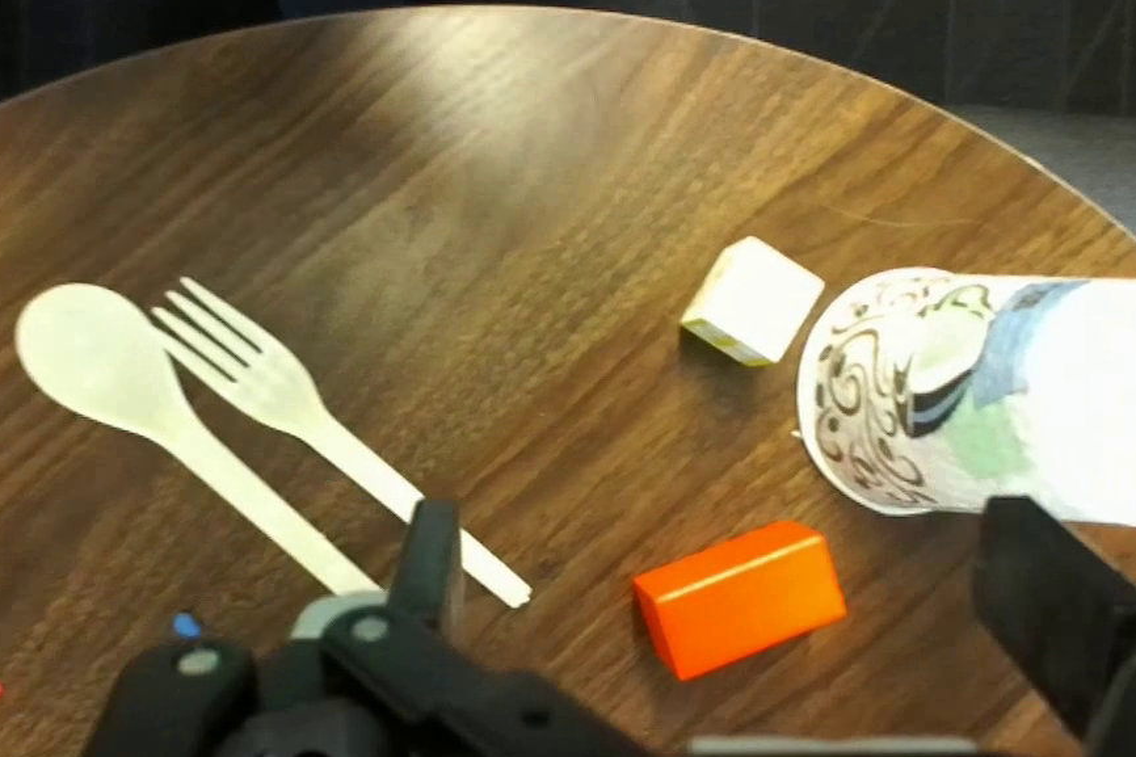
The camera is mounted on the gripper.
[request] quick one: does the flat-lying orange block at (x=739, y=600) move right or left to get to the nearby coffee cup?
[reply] right
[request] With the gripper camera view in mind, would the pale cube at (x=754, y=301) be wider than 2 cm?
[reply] yes
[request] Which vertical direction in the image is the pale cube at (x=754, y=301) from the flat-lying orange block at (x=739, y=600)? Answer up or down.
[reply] up
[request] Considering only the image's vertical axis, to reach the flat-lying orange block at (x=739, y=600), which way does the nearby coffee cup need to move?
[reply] down
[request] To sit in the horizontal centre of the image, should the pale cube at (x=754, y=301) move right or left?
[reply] left
